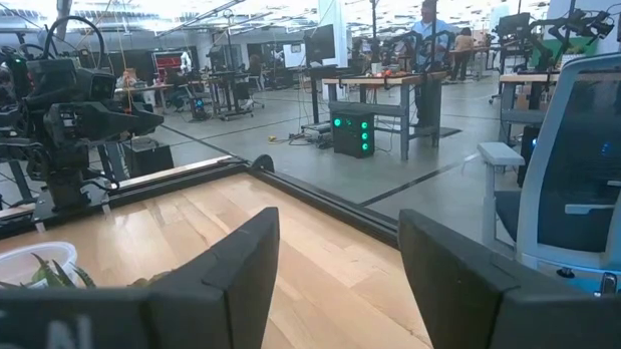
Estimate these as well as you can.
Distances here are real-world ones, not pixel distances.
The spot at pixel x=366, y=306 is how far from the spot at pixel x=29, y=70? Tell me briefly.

roughly 61.8 cm

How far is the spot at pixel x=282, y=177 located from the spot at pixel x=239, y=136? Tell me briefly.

It comes to 426.2 cm.

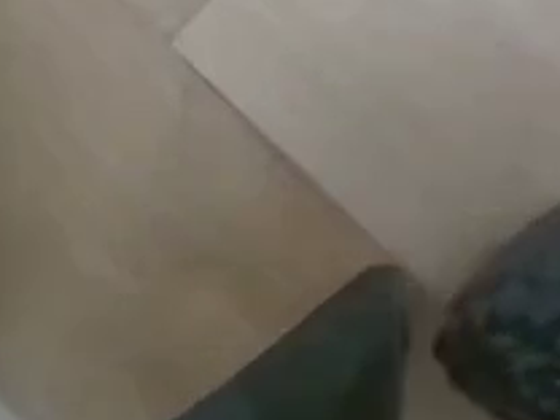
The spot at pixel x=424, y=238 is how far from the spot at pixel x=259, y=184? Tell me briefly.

roughly 2.0 cm

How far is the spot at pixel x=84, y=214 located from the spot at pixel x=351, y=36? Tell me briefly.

It comes to 3.7 cm.

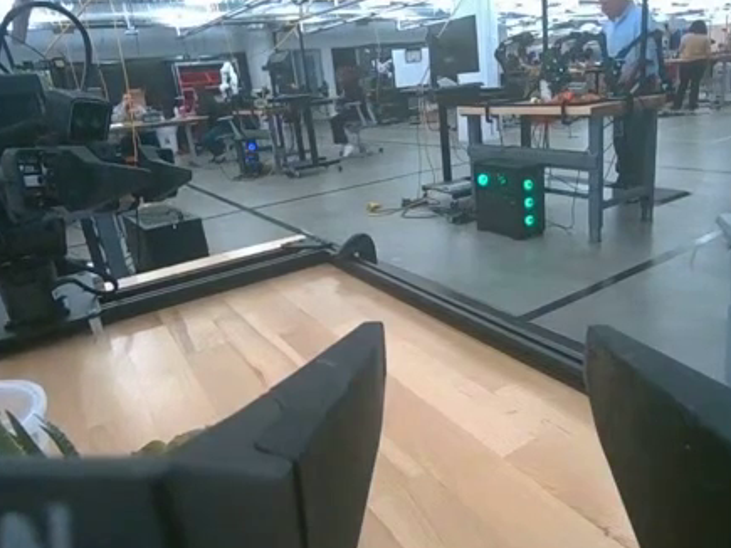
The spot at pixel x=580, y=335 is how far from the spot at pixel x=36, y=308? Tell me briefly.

roughly 227.5 cm

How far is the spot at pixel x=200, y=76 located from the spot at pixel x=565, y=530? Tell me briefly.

It comes to 553.8 cm.

